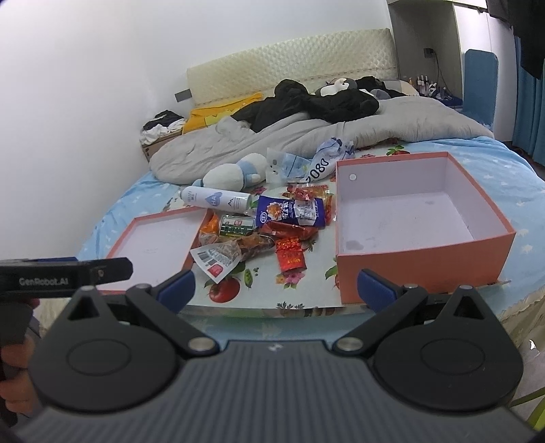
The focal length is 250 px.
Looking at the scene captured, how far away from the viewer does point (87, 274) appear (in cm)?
13.3

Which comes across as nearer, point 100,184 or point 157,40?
point 100,184

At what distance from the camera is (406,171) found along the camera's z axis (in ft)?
1.88

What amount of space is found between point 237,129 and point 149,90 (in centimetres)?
154.2

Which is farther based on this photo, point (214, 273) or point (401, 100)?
point (401, 100)

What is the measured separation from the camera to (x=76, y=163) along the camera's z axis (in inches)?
48.36

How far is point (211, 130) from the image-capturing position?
52.92 inches

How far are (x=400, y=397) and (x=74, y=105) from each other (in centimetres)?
193.3

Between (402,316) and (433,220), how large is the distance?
543mm

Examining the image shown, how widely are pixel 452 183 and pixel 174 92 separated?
2.33 meters

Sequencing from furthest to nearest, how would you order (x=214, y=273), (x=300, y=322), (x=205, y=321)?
(x=214, y=273) > (x=205, y=321) > (x=300, y=322)

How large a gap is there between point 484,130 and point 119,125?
91.07 inches

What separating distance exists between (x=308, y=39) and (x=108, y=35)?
5.574 ft

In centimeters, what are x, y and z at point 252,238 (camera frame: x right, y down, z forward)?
(-5.2, 5.9, 54.2)

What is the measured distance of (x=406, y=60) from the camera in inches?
65.68

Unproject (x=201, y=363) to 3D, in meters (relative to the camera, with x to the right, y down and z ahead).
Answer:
(-0.017, 0.035, 0.048)

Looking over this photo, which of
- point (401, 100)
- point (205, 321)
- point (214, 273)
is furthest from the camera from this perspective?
point (401, 100)

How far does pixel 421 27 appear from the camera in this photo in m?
1.45

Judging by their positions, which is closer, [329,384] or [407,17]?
[329,384]

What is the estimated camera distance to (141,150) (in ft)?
6.31

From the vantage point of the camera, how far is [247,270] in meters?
0.53

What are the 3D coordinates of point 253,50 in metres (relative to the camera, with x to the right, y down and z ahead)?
(-0.190, -1.308, 1.767)

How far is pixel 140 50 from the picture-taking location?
1.81 m
